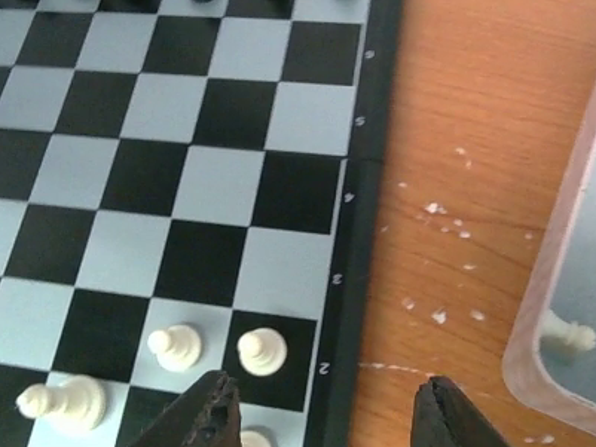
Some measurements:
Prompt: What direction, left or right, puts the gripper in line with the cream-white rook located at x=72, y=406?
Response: left

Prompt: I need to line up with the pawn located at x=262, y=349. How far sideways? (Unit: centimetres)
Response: left by 2.3 cm

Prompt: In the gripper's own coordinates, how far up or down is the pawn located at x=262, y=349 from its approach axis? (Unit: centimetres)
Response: down by 5.8 cm

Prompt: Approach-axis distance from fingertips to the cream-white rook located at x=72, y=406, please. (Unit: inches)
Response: 2.7 in

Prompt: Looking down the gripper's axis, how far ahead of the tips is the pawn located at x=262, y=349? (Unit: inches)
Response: 3.0 in

